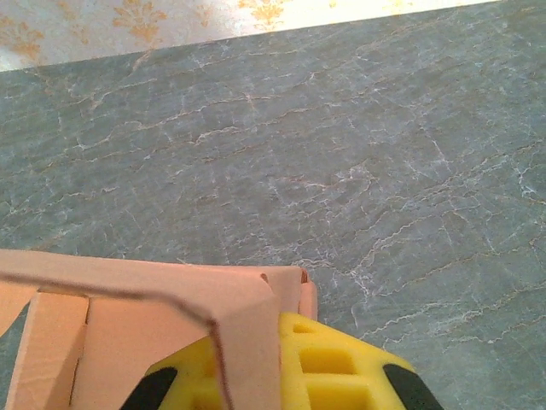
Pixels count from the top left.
What depth does the camera see pixel (304,187) at?

26.5 centimeters.

What depth does the camera see pixel (357,351) at?

6.9 centimeters.

What depth does the camera see pixel (351,354) at?

6.9 centimeters.

What depth does the camera see pixel (0,104) at?

37.1 centimeters.

What depth does the camera see pixel (502,272) at?

21.3 centimeters.

What depth does the camera see pixel (447,133) at?

27.7 centimeters.

